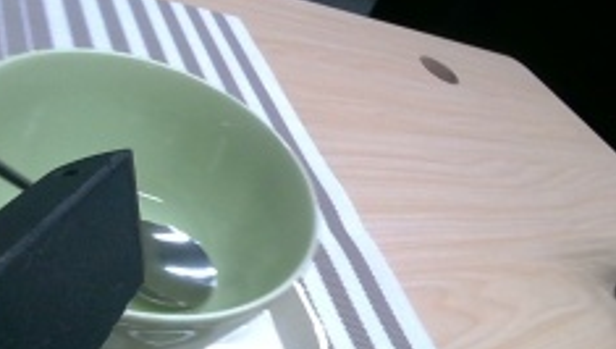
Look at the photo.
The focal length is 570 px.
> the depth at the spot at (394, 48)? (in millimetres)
About 590 millimetres
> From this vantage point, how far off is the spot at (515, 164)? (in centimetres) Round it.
About 51 centimetres
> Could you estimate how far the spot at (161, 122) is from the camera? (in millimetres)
About 241 millimetres
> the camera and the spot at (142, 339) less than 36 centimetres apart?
Yes
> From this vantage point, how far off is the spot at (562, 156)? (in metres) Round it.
About 0.59 metres
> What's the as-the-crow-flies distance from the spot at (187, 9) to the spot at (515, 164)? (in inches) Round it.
About 12 inches
